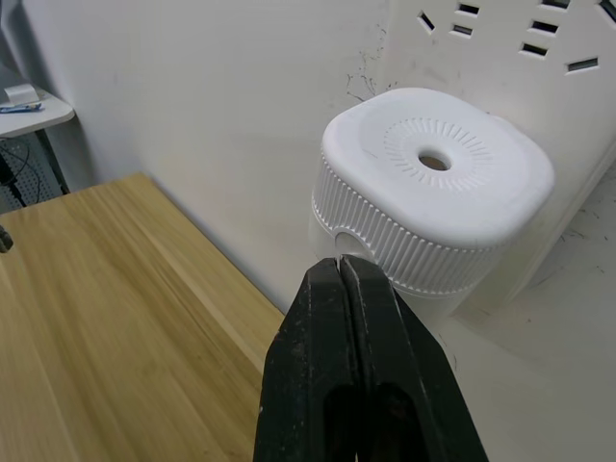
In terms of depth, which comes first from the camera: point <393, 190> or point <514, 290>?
point <393, 190>
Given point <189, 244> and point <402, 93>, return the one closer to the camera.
point <402, 93>
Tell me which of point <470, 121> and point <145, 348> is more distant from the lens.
point <145, 348>
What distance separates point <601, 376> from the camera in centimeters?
14.6 cm
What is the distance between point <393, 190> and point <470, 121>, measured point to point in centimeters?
4.0 cm
